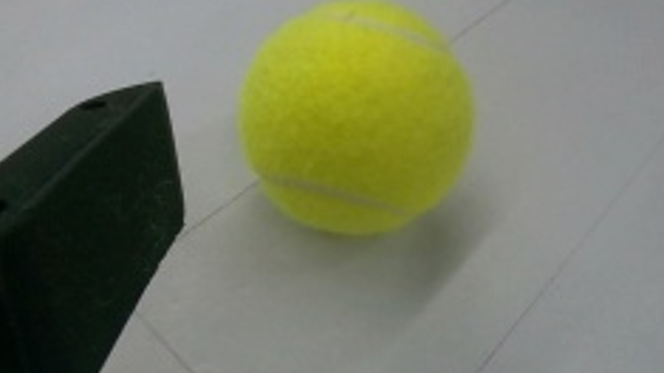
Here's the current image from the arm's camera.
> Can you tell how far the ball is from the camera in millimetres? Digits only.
147
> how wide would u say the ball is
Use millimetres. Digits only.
62
